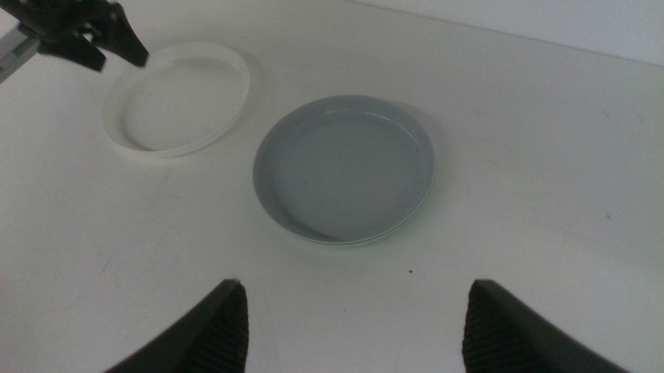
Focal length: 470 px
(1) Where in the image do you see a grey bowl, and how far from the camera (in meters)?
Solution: (344, 169), 0.487 m
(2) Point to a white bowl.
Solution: (178, 98)
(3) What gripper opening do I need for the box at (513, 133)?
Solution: not found
